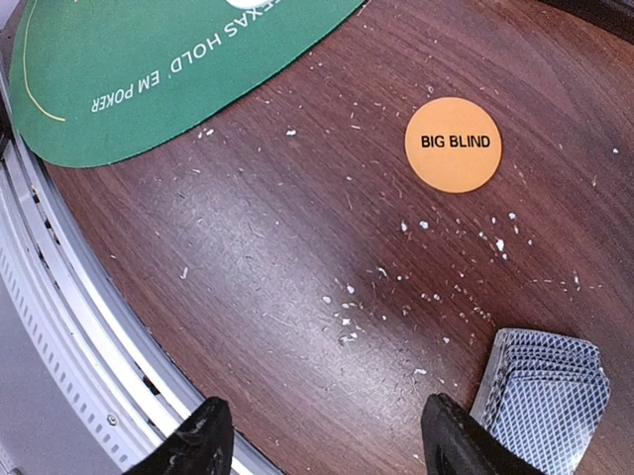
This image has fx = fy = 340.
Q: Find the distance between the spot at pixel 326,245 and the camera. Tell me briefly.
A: Looks like 7 inches.
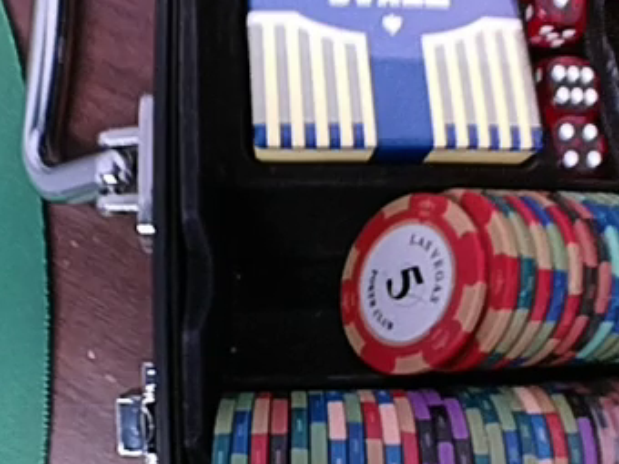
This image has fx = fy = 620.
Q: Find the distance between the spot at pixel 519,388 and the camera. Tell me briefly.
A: Looks like 5 inches.
